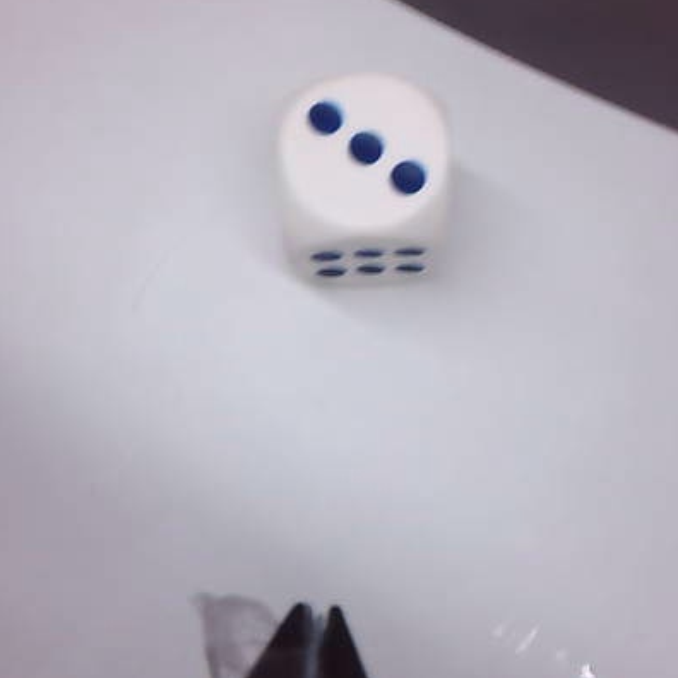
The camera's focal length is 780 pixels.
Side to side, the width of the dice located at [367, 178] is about 79mm.
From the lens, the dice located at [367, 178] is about 360mm away.
